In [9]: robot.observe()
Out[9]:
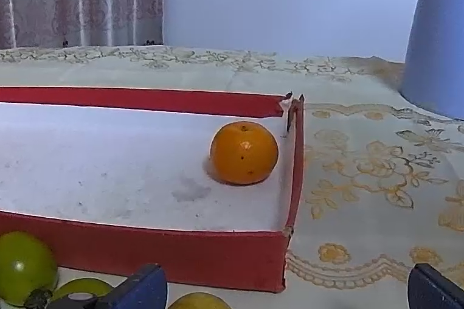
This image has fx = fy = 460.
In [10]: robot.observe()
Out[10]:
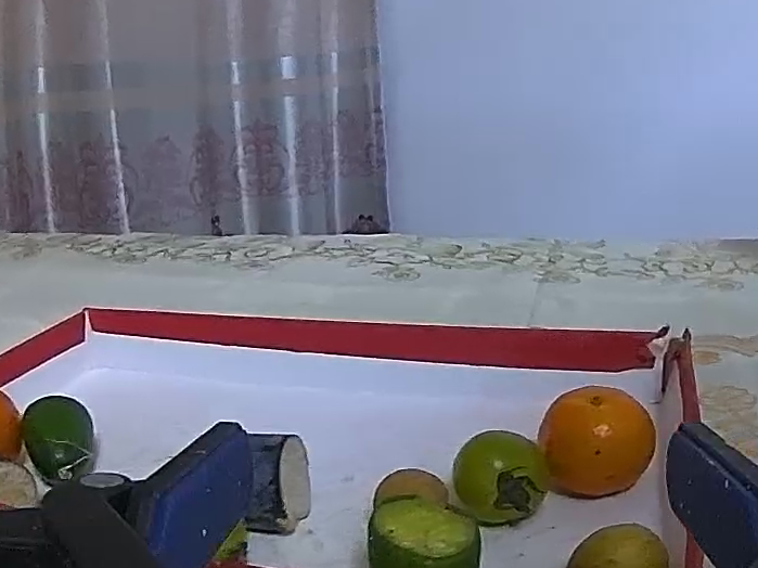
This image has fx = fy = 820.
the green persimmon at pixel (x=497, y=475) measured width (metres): 0.034
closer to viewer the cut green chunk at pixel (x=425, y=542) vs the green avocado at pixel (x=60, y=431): cut green chunk
